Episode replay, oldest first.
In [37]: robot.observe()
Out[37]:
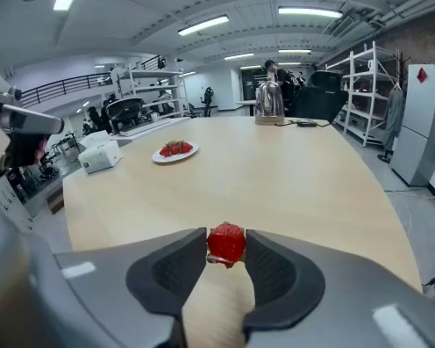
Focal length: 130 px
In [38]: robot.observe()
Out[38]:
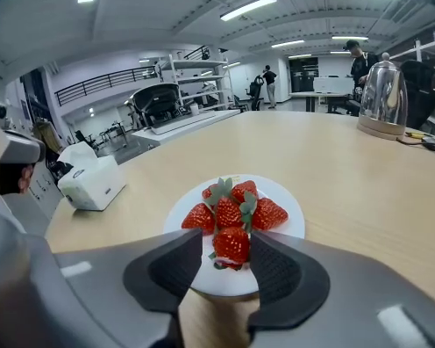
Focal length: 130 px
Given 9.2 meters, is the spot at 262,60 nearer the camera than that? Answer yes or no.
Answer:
Yes.
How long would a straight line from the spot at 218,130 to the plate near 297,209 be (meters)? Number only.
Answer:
0.434
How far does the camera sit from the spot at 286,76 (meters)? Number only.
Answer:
4.496
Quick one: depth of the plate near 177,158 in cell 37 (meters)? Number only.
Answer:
0.373
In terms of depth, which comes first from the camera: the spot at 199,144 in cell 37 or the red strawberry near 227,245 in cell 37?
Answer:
red strawberry near 227,245 in cell 37
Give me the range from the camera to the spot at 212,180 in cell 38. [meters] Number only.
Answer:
0.198
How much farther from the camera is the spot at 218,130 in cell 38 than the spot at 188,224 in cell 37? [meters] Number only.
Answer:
0.307
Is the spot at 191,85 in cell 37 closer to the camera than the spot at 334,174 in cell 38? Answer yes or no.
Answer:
No.
